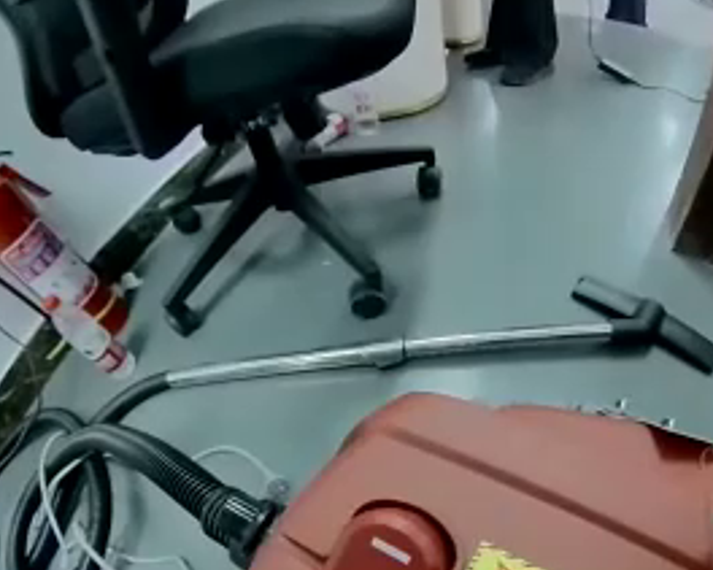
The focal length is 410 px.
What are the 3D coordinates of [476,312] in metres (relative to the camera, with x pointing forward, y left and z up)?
(0.736, -0.214, -0.042)

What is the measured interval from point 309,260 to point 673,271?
748mm

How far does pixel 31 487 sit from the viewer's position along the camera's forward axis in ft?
1.751

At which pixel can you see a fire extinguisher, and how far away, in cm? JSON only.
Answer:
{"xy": [33, 249], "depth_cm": 70.6}

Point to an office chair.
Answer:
(225, 33)

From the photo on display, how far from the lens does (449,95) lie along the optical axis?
142.4cm

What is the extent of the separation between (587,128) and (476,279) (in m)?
0.735

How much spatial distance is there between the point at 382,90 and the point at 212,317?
880 mm

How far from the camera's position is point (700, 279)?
0.721 m

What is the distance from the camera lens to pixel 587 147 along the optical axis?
42.97 inches

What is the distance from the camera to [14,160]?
2.510ft

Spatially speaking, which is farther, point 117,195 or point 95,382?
point 117,195

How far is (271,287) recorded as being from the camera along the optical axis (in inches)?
34.83

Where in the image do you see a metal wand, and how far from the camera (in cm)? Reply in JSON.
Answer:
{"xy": [406, 344], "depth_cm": 67.2}

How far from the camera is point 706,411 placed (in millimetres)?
531

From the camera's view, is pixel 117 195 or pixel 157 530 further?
pixel 117 195

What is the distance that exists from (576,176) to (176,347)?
1001 millimetres

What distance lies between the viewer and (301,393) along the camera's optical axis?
674 millimetres

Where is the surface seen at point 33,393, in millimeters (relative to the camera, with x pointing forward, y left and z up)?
(801, 771, -199)

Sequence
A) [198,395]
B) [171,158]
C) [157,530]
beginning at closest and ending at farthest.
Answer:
[157,530]
[198,395]
[171,158]
